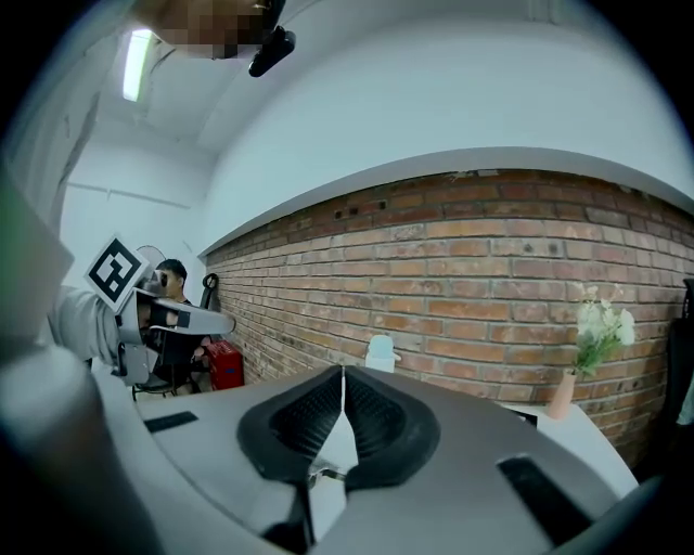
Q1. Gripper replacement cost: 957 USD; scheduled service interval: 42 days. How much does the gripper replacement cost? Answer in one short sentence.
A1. The gripper replacement costs 957 USD.

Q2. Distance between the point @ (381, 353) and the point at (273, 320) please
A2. About 66.7 centimetres apart.

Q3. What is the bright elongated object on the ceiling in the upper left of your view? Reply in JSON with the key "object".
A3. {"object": "ceiling light"}

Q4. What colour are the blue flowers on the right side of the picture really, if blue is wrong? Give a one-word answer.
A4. White

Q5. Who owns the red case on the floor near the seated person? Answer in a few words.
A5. Can't tell from the photo.

